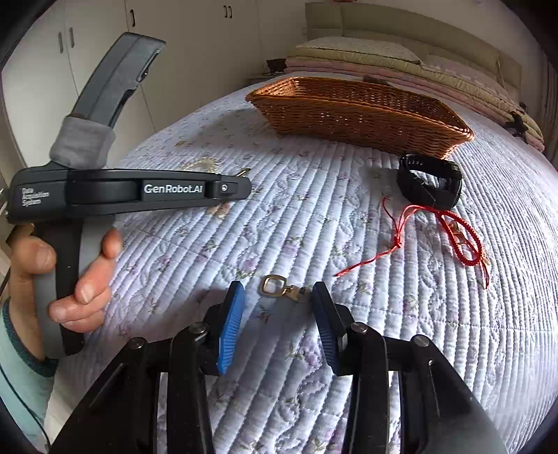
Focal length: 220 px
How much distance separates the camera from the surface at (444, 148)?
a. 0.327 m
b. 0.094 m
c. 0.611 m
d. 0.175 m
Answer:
d
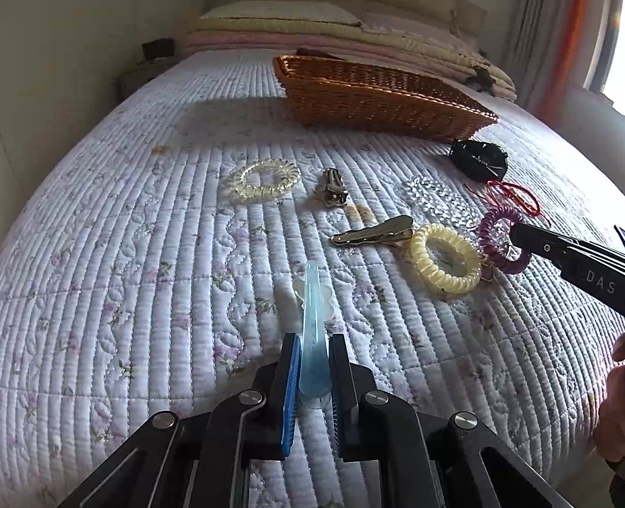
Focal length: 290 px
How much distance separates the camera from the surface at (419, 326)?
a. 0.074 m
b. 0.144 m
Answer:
b
